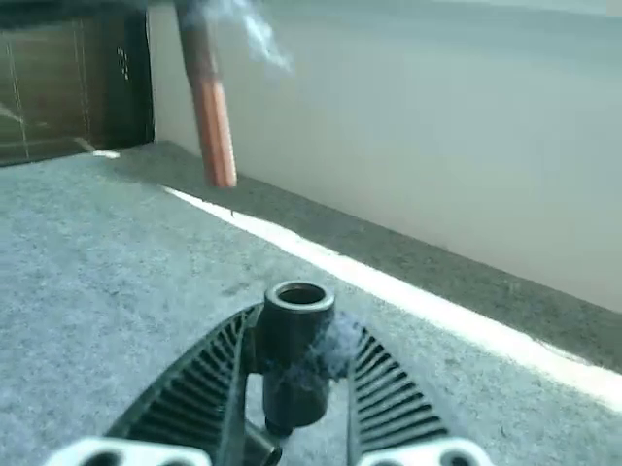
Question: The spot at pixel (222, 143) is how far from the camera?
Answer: About 12.3 centimetres

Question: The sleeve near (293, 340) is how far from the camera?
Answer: About 10.7 centimetres

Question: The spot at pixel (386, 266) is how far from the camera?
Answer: About 45.4 centimetres

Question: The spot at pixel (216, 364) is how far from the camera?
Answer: About 9.9 centimetres

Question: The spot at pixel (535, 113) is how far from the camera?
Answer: About 40.8 centimetres

